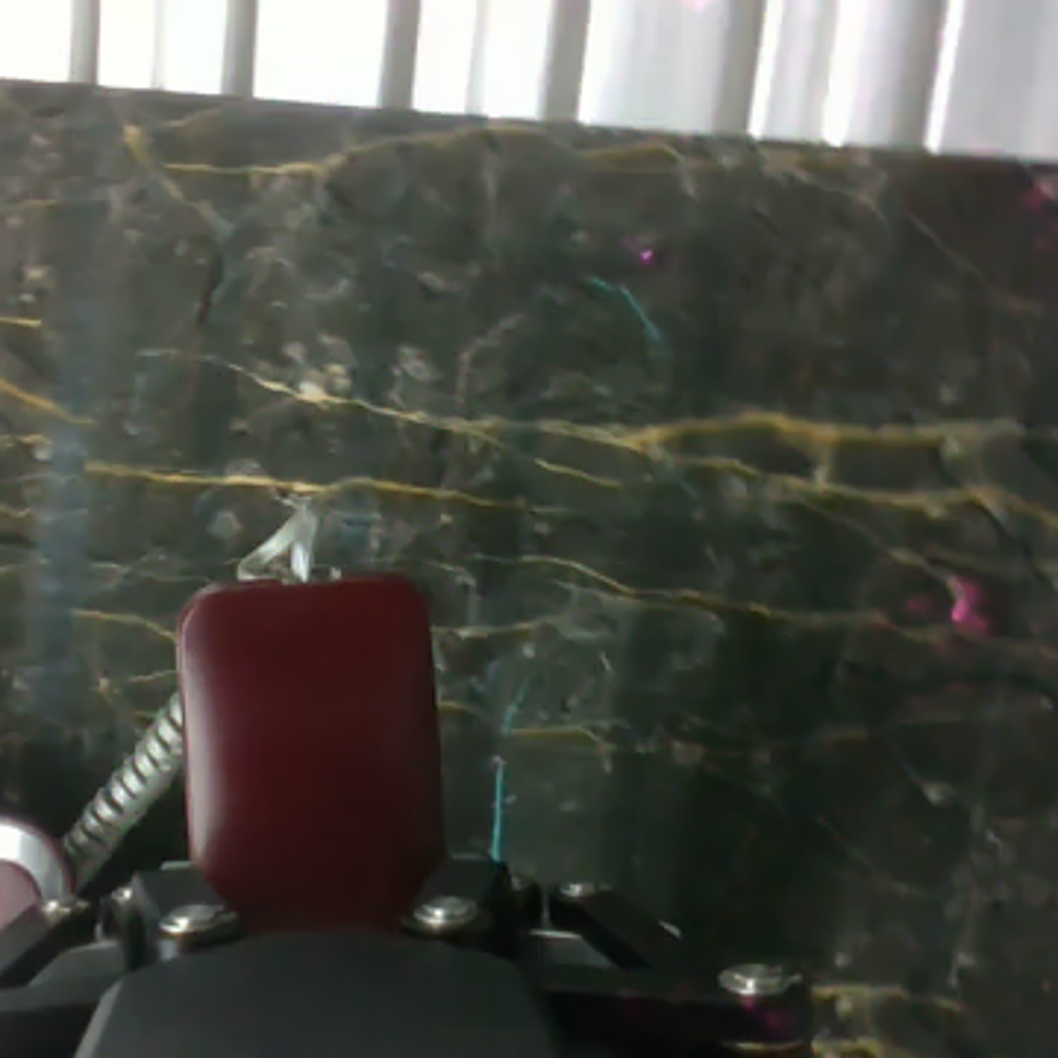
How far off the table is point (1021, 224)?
It's 0 millimeters up.
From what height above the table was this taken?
The camera is at 327 millimeters.
